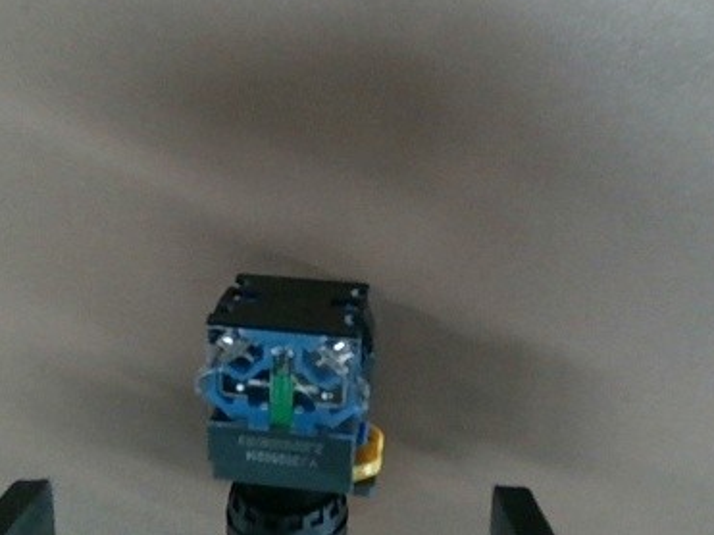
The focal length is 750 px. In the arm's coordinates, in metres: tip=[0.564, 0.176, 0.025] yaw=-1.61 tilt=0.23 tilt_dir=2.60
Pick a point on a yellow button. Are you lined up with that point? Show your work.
Yellow button: at (285, 441)
Spot straight below the gripper: (282, 489)
Error right in the image ≈ 0.001 m
Error up in the image ≈ 0.015 m
Image right, in the arm's axes = (cos(yaw), sin(yaw)) = (cos(-1.61), sin(-1.61)) = (-0.039, -0.999)
Image up, in the arm's axes = (-sin(yaw), cos(yaw)) = (0.999, -0.039)
Move = error right · image right + error up · image up = 0.001 · (-0.039, -0.999) + 0.015 · (0.999, -0.039) = (0.015, -0.002) m
New position = tip + move = (0.564, 0.176) + (0.015, -0.002) = (0.579, 0.174) m
Length of the move = √(0.015² + (-0.002)²) = 0.015 m
Lined up (within 0.02 m)? 0.015 < 0.02, so yes
